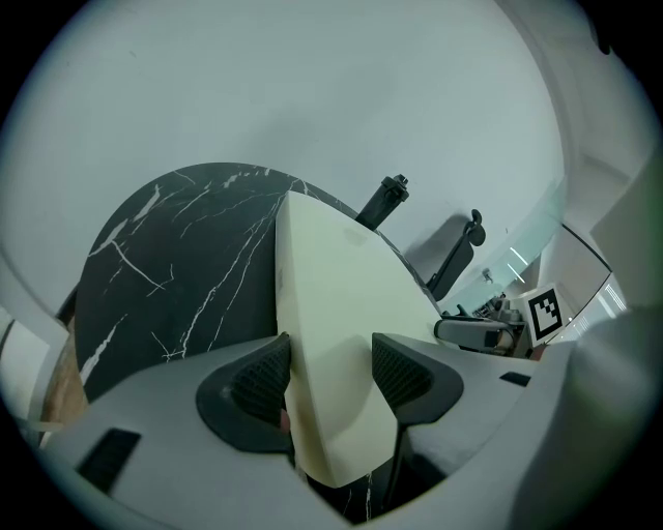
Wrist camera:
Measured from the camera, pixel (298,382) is 7.8 centimetres away.
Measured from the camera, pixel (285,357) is 8.2 centimetres away.
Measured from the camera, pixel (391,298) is 14.7 centimetres away.
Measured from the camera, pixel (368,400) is 7.8 centimetres away.
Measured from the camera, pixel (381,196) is 41.8 centimetres away.
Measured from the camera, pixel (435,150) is 66.0 centimetres away.
